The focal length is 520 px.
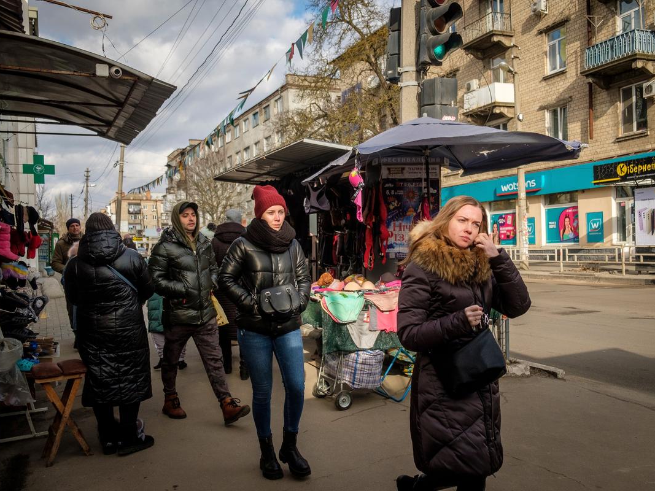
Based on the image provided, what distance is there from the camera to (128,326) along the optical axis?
396cm

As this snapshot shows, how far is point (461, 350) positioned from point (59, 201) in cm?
7768

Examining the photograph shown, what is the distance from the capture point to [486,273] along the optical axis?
2.57 metres

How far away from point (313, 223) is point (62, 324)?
20.4 feet

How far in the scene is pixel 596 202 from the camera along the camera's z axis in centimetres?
2169

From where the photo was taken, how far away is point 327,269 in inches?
327

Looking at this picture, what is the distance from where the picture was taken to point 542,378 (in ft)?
18.6

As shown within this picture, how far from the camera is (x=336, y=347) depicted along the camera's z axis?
4976 millimetres

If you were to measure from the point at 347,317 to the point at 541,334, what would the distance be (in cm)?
495

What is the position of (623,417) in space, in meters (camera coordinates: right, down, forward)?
(2.53, 1.47, 4.45)

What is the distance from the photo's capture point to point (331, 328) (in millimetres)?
5019

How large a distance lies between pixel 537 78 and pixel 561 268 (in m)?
9.58

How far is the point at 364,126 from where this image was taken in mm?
22619

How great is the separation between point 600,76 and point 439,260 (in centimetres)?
2195

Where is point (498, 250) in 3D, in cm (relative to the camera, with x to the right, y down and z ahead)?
(85, 2, 258)

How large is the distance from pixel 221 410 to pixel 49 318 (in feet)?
29.5

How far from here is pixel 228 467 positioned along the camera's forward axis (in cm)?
368

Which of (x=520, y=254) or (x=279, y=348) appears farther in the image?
(x=520, y=254)

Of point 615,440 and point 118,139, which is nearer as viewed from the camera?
point 615,440

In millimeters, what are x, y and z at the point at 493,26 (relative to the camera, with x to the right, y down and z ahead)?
(7875, -10426, 24796)

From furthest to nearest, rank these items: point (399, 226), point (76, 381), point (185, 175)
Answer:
1. point (185, 175)
2. point (399, 226)
3. point (76, 381)

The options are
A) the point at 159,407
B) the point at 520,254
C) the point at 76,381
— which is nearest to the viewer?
the point at 76,381

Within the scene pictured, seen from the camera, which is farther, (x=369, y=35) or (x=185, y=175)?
(x=185, y=175)
